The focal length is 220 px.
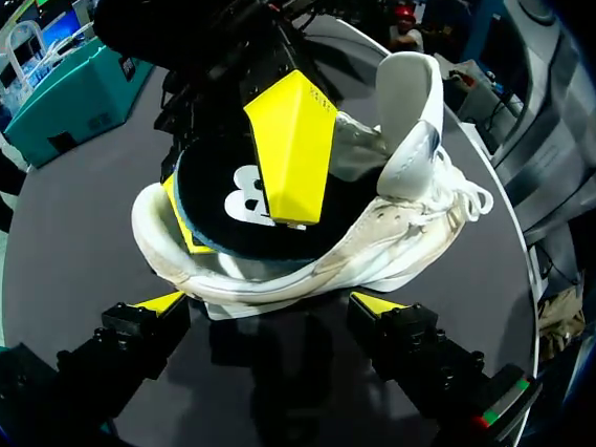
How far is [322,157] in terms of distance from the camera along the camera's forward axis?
0.070 m

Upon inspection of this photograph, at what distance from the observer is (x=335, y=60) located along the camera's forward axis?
0.374m

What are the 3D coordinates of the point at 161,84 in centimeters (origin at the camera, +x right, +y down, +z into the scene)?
(-26.0, -27.2, 30.9)

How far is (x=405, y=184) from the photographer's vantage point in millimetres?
79

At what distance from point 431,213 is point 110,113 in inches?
17.07

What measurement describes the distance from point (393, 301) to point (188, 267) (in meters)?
0.177

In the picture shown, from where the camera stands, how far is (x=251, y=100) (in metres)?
0.072

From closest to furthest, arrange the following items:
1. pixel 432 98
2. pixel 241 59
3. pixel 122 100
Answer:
pixel 432 98 < pixel 241 59 < pixel 122 100

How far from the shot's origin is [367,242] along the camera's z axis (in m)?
0.103

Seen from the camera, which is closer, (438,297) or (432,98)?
(432,98)

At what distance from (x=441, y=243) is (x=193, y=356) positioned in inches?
9.08

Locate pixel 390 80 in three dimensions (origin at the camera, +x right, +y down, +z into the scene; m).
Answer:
(0.045, -0.067, 0.083)

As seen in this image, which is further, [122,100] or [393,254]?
[122,100]

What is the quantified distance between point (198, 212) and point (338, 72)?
1.324 ft

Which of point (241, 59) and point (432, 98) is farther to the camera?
point (241, 59)

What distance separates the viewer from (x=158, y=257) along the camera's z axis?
0.083 m

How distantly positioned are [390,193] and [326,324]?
0.433 ft

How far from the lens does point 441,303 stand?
186 mm

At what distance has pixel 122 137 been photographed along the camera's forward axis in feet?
0.806

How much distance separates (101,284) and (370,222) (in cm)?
25.9

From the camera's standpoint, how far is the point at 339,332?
0.565ft

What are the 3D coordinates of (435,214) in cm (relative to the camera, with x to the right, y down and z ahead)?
(8.6, -0.5, 12.0)

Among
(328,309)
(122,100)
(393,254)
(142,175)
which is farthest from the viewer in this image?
(122,100)
